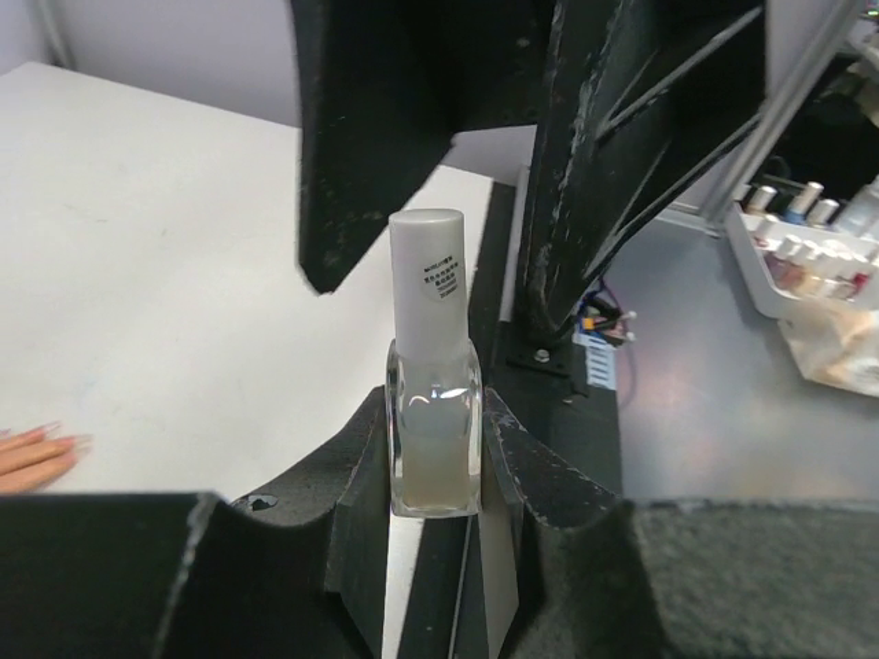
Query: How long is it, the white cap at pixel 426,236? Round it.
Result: 3 cm
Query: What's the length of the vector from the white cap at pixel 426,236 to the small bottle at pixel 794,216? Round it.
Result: 86 cm
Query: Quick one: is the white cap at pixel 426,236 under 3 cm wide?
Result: yes
